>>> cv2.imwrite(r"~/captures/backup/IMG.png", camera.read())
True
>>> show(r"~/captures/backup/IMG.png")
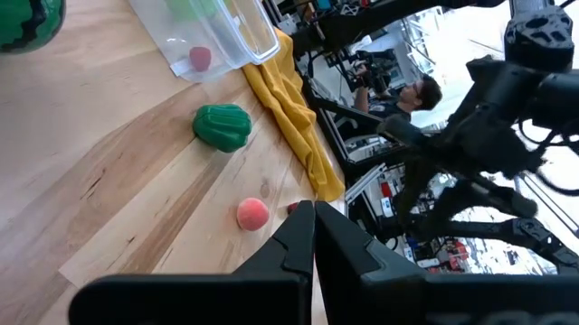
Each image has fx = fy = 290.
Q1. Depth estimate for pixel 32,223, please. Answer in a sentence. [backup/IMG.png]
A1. Pixel 32,223 sits about 15 cm away.

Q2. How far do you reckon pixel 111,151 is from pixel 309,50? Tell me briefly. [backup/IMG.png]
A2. About 57 cm apart.

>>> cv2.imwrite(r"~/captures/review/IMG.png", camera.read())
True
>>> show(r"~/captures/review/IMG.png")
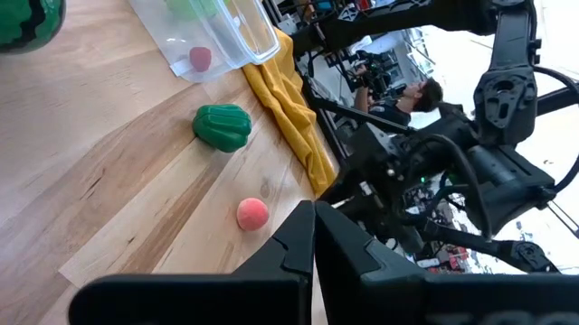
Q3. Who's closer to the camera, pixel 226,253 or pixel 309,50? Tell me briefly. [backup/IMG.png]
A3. Should be pixel 226,253.

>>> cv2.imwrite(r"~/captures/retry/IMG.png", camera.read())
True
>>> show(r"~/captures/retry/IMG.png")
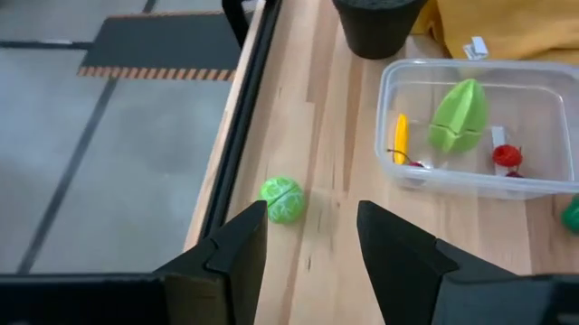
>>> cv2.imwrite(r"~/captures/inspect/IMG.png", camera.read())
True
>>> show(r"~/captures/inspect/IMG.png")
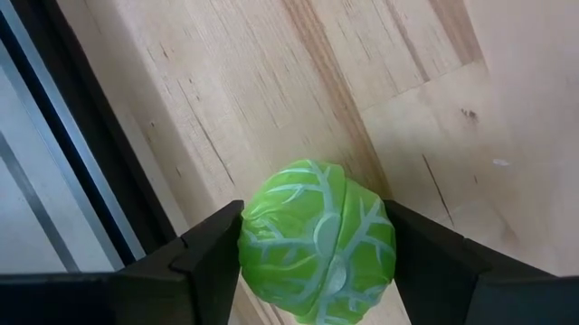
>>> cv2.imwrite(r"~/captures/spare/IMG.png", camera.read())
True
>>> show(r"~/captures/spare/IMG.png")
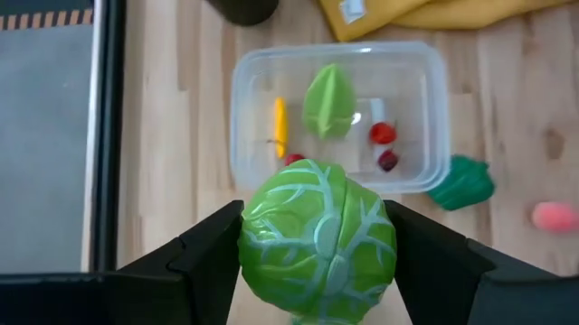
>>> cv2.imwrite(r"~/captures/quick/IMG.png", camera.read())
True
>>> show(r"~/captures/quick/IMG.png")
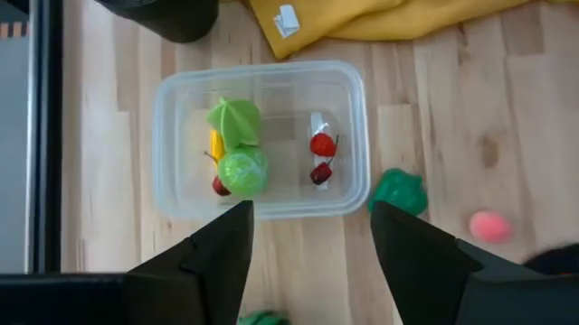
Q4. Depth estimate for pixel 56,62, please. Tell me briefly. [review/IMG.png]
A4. Close to 18 cm.

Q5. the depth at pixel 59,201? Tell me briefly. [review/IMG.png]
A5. Close to 16 cm.

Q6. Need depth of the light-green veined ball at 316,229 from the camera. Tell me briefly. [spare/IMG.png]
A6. 8 cm from the camera.

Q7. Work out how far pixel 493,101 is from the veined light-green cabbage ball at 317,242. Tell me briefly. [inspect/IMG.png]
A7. Roughly 7 cm.

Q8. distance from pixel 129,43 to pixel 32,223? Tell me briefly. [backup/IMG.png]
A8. approx 17 cm

